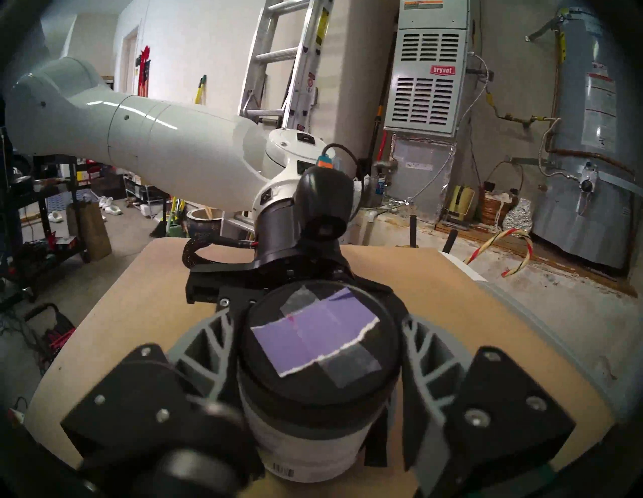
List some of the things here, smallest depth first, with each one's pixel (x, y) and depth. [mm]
1. aluminum ladder: [295, 111], 1110 mm
2. wicker basket: [489, 208], 1277 mm
3. yellow container: [462, 197], 1286 mm
4. plant pot: [198, 223], 1919 mm
5. white shoe: [104, 202], 2750 mm

